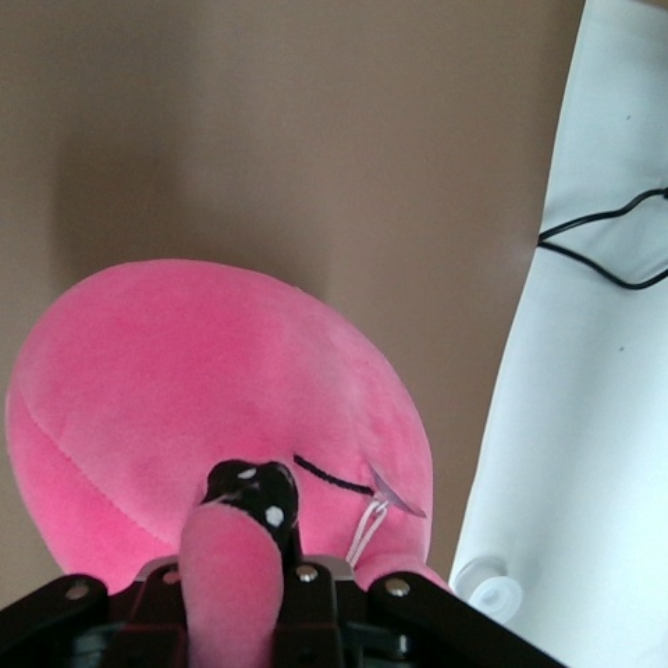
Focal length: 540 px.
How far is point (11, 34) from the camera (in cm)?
33.3
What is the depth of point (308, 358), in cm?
17.1
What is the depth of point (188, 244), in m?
0.387
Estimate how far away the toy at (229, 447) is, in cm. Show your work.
Real span: about 12.4 cm
Endpoints: (41, 531), (394, 374)
Span in pixels = sqrt((394 - 41)^2 + (531 - 374)^2) = 386 px
Depth = focal length * real span / span in pixels = 540 * 12.4 / 386 = 17.3 cm
